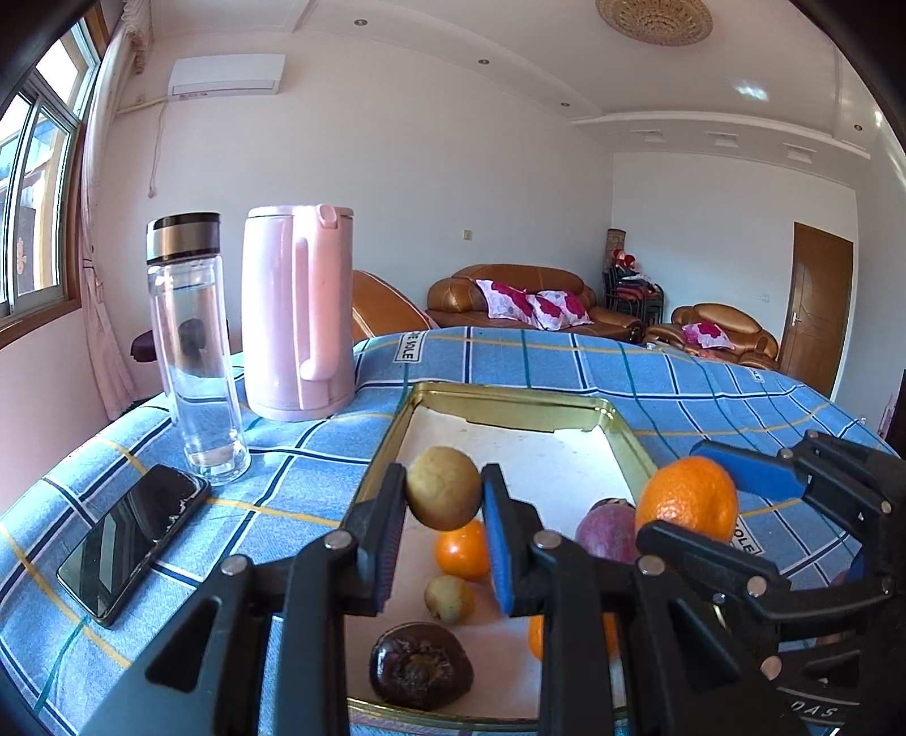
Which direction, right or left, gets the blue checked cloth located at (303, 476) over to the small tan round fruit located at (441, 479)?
right

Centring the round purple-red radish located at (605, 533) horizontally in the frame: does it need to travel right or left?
left

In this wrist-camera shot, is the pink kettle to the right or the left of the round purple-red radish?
left

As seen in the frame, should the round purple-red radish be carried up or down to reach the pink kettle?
up

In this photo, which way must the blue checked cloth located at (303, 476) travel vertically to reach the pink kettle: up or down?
up

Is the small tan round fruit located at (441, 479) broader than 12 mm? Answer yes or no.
Yes.

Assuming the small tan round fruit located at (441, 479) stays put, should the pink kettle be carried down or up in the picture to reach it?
down

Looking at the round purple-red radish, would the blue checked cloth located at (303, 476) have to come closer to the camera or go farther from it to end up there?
closer

